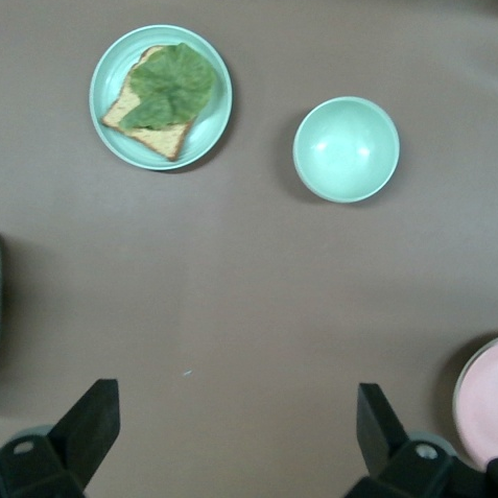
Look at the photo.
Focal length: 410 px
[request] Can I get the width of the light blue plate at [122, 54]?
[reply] roughly 7.9 inches
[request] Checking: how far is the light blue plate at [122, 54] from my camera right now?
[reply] Approximately 22.5 inches.
